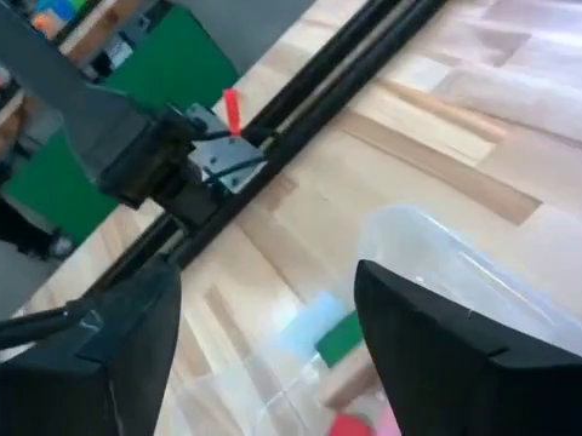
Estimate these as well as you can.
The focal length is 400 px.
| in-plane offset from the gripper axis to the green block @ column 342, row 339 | Right 0.059 m, down 0.116 m |
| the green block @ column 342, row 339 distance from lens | 0.265 m |
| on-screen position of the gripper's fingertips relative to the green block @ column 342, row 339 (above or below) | Above |
